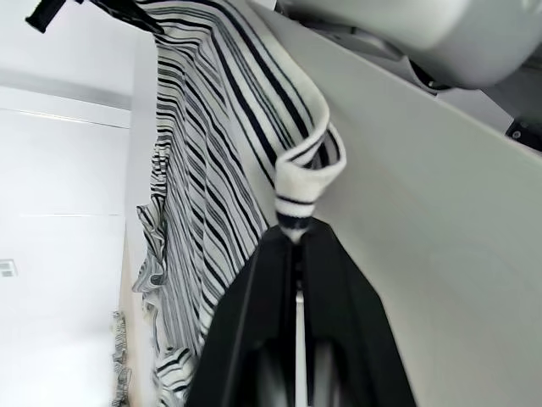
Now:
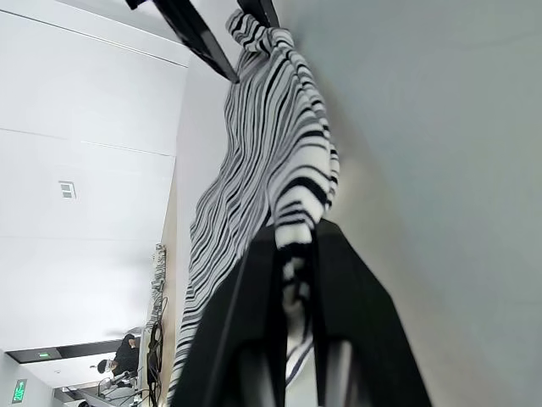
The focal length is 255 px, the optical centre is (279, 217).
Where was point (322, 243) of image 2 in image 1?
on the gripper
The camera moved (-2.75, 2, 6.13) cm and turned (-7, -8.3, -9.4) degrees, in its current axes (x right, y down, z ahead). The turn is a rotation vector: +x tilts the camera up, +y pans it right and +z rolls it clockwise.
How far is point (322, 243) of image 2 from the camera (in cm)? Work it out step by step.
In image 1: it moves with the camera, so can't triangulate
Estimated depth ≈ 7.0 cm
